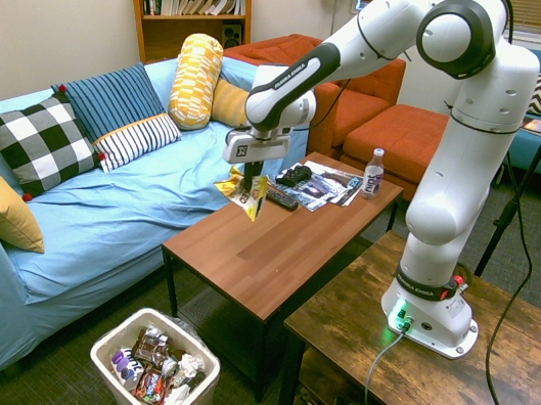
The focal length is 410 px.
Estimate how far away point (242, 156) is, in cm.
104.9
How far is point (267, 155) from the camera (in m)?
1.097
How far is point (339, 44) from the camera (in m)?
0.759
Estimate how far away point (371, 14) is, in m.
0.710
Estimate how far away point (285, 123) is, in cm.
90.8
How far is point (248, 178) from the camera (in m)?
1.118
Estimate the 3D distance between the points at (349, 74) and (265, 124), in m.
0.199
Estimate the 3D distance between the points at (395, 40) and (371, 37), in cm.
4.1
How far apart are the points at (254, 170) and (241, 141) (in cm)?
11.2
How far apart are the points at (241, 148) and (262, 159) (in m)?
0.081
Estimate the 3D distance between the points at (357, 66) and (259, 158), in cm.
38.6
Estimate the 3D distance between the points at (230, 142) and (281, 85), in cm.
23.4
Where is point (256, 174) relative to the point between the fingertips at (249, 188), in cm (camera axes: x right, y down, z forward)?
1.9, -3.9, -2.9
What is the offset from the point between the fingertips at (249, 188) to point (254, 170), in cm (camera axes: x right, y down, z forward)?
1.3, -4.9, -4.1
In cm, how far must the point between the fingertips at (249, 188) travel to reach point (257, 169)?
6.7
